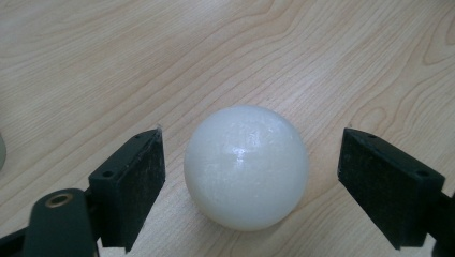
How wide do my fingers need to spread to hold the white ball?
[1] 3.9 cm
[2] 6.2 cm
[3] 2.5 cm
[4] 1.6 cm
[2] 6.2 cm
